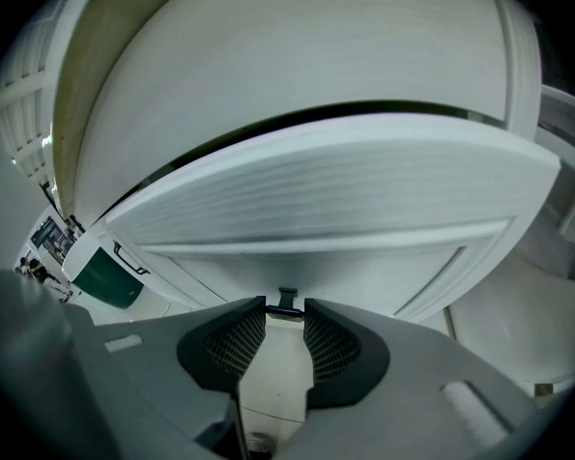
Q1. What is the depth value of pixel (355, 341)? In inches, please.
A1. Around 2.2 inches

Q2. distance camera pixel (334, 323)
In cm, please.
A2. Around 7.4 centimeters

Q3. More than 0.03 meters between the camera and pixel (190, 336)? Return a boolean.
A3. True

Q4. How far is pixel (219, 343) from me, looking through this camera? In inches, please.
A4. Around 2.6 inches

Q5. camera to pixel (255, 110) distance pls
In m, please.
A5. Around 0.067 meters

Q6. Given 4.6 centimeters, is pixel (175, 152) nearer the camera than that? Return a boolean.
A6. False

